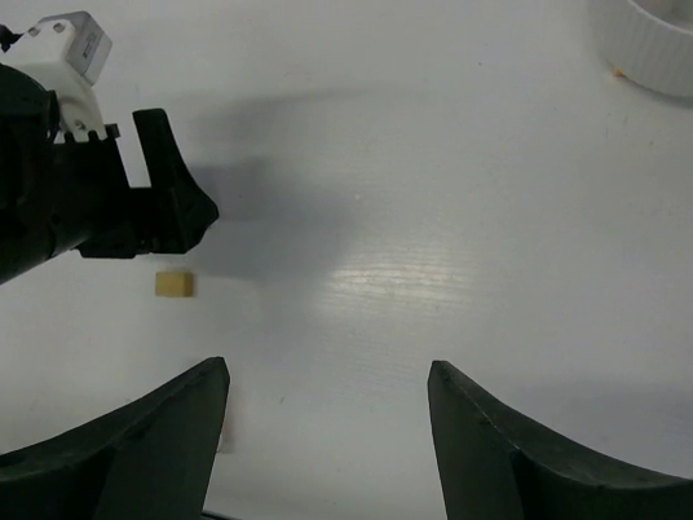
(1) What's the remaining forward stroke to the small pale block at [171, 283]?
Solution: 22.6 cm
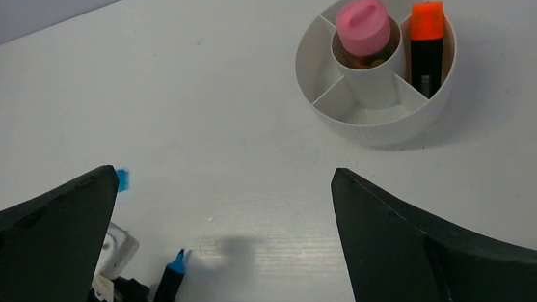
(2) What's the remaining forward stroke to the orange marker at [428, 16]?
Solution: 20.3 cm
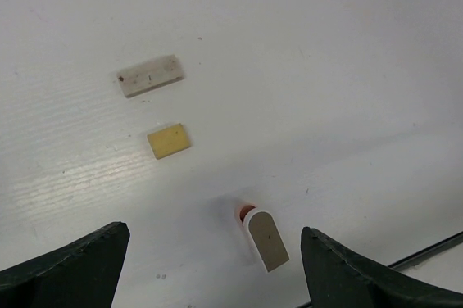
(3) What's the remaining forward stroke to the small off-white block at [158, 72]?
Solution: 18.3 cm
